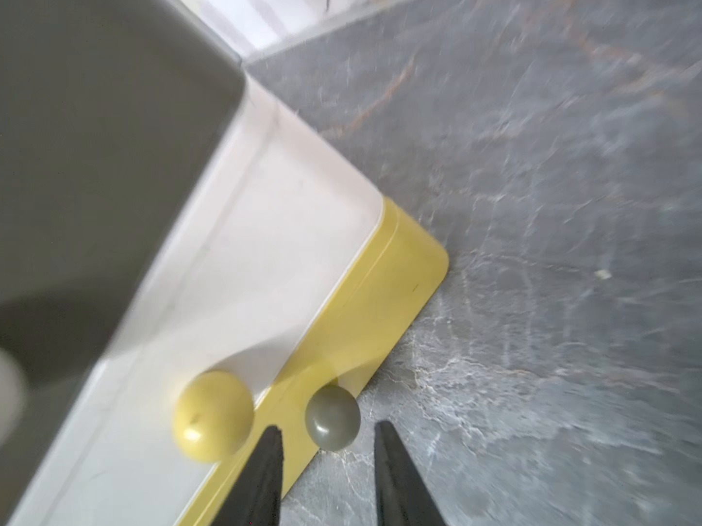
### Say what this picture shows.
A close, tilted view of a drawer-like unit with grey, white and yellow sections and round knobs, resting on a dark marbled surface, with two dark gripper tips at the bottom edge.

### How much distance separates the camera from the grey knob seen at x=333, y=419?
~155mm

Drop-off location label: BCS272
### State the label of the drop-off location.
BCS272

### Judging by the image, how wide do you think the grey knob seen at x=333, y=419 is?
~27mm

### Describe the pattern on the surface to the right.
It has a marbled look, with pale and brownish veins running through it.

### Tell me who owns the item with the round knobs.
The photo doesn't show who owns it, so I can't tell.

